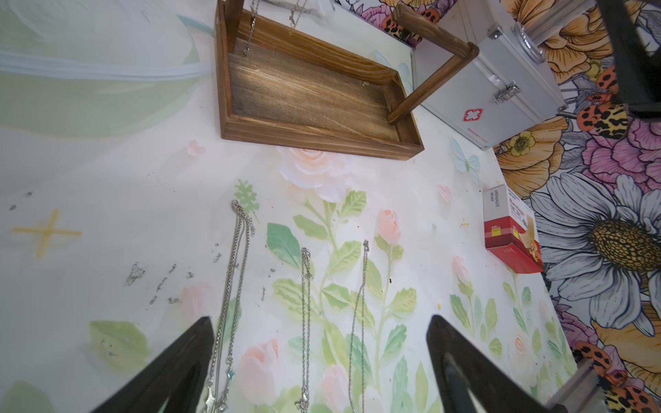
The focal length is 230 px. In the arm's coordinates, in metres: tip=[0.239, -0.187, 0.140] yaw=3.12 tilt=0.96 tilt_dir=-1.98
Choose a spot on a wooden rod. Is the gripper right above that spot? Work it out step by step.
Wooden rod: pixel (405, 16)
Where the gripper would land: (249, 315)
Gap right in the picture ≈ 0.093 m
Gap up in the picture ≈ 0.260 m
Picture right, in the arm's axes = (cos(yaw), sin(yaw)) = (cos(3.12), sin(3.12)) = (-1.000, 0.022)
Picture up, in the arm's axes = (-sin(yaw), cos(yaw)) = (-0.022, -1.000)
Move = gap right × picture right + gap up × picture up = 0.093 × (-1.000, 0.022) + 0.260 × (-0.022, -1.000) = (-0.099, -0.258) m
Target = tip + move = (0.239, -0.187) + (-0.099, -0.258) = (0.140, -0.445) m
Length of the move = √((-0.099)² + (-0.258)²) = 0.276 m
Lined up (within 0.02 m)? 0.276 ≥ 0.02, so no
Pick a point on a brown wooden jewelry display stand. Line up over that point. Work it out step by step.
Brown wooden jewelry display stand: pixel (304, 95)
Where the gripper would land: (249, 315)
Gap right in the picture ≈ 0.045 m
Gap up in the picture ≈ 0.264 m
Picture right, in the arm's axes = (cos(yaw), sin(yaw)) = (cos(3.12), sin(3.12)) = (-1.000, 0.022)
Picture up, in the arm's axes = (-sin(yaw), cos(yaw)) = (-0.022, -1.000)
Move = gap right × picture right + gap up × picture up = 0.045 × (-1.000, 0.022) + 0.264 × (-0.022, -1.000) = (-0.051, -0.263) m
Target = tip + move = (0.239, -0.187) + (-0.051, -0.263) = (0.188, -0.450) m
Length of the move = √((-0.051)² + (-0.263)²) = 0.268 m
Already lined up (within 0.02 m)? 0.268 ≥ 0.02, so no
